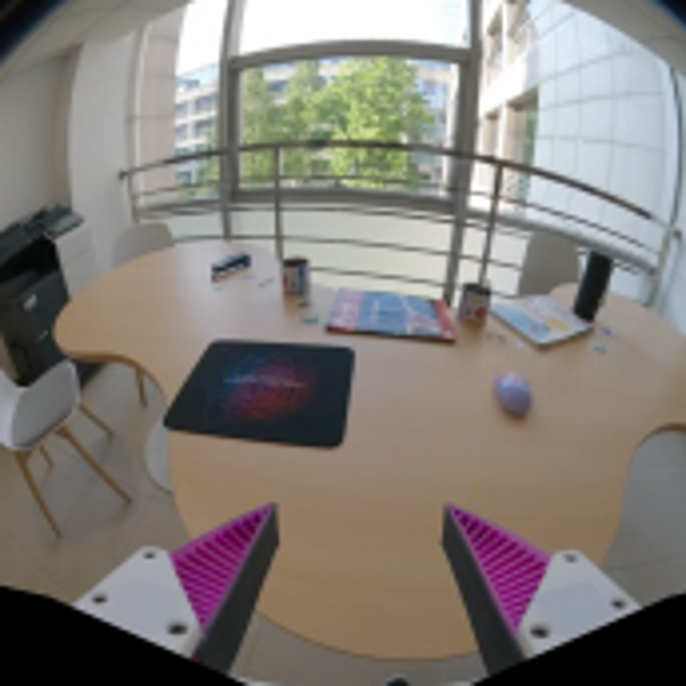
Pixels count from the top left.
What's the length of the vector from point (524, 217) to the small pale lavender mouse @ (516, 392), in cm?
~175.2 centimetres
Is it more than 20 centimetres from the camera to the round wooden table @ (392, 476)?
Yes
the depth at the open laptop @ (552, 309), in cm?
~86.3 centimetres
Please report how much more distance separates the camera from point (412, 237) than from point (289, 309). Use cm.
~123.1 centimetres
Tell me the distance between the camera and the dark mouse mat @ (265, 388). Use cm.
~57.9 centimetres
